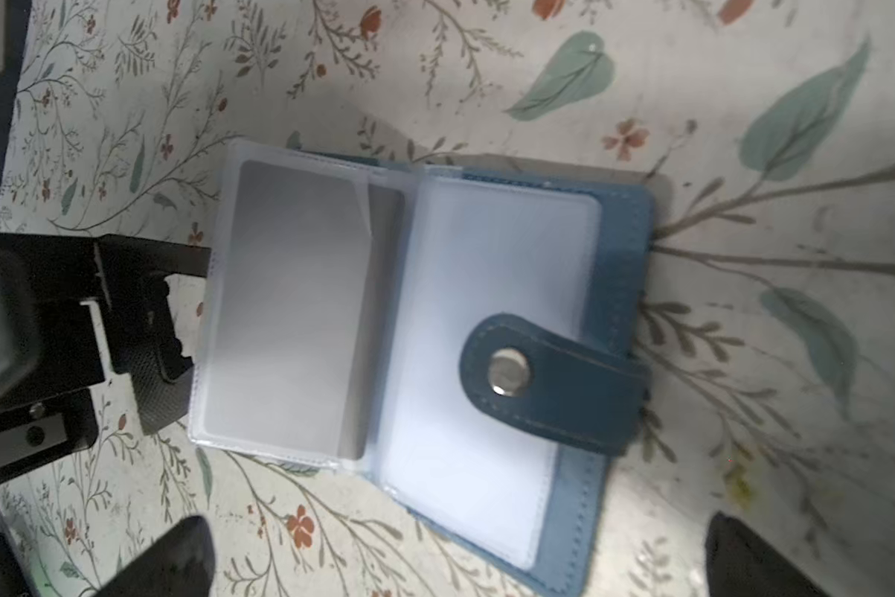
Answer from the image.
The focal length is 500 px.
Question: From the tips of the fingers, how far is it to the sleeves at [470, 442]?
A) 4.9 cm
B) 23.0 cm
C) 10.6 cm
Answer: A

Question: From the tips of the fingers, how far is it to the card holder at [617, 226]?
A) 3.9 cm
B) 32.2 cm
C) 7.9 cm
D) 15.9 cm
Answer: C

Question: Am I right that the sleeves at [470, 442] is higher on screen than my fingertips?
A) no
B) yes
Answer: B

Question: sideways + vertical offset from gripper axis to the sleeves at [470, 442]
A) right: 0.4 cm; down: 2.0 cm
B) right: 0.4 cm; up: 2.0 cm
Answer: A

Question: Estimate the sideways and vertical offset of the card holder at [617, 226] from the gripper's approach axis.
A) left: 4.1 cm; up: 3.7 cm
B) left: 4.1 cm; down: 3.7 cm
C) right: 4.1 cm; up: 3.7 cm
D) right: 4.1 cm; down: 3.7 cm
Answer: C

